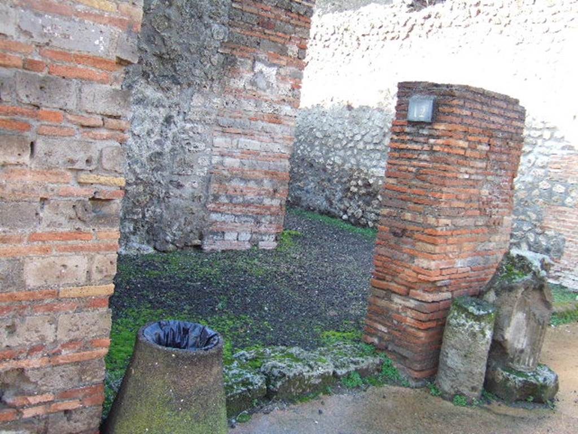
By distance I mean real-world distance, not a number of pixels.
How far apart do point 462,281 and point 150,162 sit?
13.5 feet

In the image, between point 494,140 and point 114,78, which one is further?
point 494,140

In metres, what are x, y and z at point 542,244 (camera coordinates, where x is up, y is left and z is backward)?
(-0.44, -4.06, -8.48)

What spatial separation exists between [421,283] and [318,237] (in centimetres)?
498

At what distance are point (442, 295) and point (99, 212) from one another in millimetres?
3019

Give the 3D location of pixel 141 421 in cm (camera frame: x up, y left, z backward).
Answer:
(-109, 79, -282)

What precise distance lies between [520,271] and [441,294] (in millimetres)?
709

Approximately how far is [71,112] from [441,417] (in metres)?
3.40

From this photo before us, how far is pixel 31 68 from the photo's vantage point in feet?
7.83

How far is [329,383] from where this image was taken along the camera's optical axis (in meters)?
4.21

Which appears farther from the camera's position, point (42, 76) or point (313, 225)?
point (313, 225)

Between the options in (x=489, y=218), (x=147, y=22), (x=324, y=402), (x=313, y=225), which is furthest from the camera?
(x=313, y=225)

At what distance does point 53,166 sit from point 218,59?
4.85 metres

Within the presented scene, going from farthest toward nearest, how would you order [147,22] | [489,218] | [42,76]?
[147,22], [489,218], [42,76]

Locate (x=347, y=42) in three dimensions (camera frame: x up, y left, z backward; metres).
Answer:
(4.04, -1.36, -12.27)

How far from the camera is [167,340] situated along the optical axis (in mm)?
3131

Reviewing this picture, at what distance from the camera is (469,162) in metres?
4.46

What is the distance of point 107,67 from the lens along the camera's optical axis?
8.43 feet

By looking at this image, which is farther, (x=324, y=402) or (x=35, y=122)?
(x=324, y=402)

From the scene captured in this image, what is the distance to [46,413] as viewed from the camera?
266cm

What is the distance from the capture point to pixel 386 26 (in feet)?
37.2

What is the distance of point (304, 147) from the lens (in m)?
12.7

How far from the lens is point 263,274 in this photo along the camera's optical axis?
664cm
